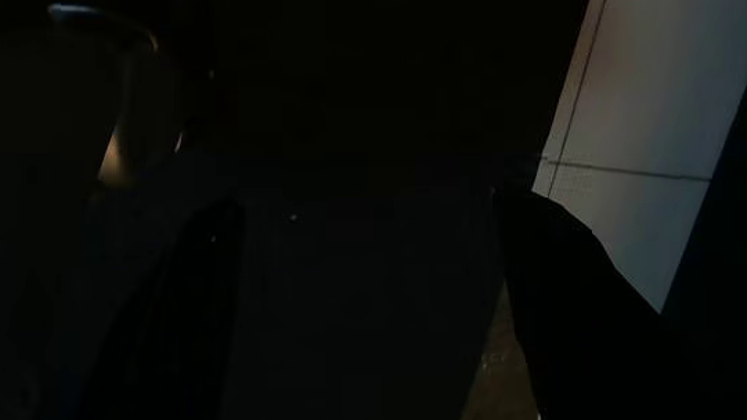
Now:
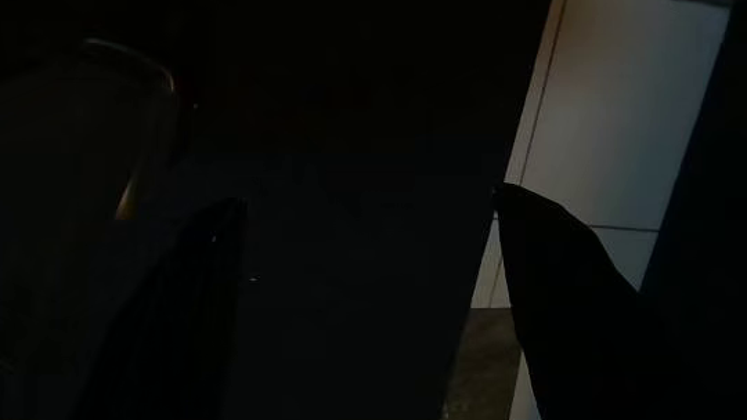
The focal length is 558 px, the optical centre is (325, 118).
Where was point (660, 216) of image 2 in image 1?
[711, 164]
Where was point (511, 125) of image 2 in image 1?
[563, 61]
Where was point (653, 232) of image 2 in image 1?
[705, 182]
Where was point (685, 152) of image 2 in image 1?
[740, 97]
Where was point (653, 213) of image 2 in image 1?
[704, 160]
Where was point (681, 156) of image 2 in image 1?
[736, 101]
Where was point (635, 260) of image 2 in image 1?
[683, 210]
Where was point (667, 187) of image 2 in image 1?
[720, 133]
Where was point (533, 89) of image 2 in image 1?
[587, 24]
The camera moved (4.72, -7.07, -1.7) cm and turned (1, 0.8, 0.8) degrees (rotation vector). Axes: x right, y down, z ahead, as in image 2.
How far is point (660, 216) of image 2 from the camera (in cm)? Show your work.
Same point in image 1: (711, 164)
Lens distortion: small
With the camera's turn undone = (711, 164) rotated by (-1, -0.8, -0.8) degrees = (701, 168)
Shift in y = 168 - 216 = -48 px
Pixels from centre = 168 - 118 = 50 px
Depth = (focal length · move down - pixels from centre · move ahead) / shift = (558 · (-7.07) - 50 · (-1.7)) / (-48) = (-3945.06 - (-85)) / (-48) = -3860.06 / (-48) = 80.4 cm
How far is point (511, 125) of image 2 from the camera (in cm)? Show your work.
Same point in image 1: (563, 61)
Lens distortion: small
With the camera's turn undone = (563, 61) rotated by (-1, -0.8, -0.8) degrees = (553, 68)
Shift in y = 68 - 125 = -57 px
Pixels from centre = 68 - 118 = -50 px
Depth = (focal length · move down - pixels from centre · move ahead) / shift = (558 · (-7.07) - (-50) · (-1.7)) / (-57) = (-3945.06 - 85) / (-57) = -4030.06 / (-57) = 70.7 cm
